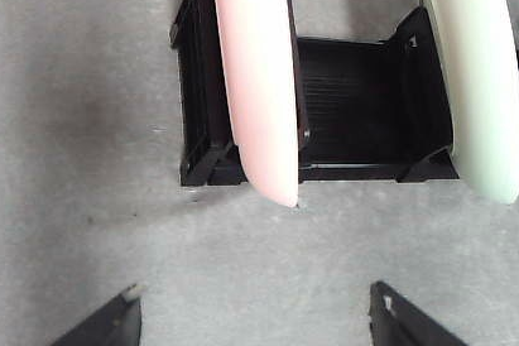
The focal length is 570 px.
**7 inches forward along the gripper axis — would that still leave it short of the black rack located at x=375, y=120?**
yes

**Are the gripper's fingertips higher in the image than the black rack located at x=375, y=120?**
no

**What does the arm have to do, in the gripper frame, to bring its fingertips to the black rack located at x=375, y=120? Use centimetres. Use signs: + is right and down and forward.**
9.3, 5.5, 33.3

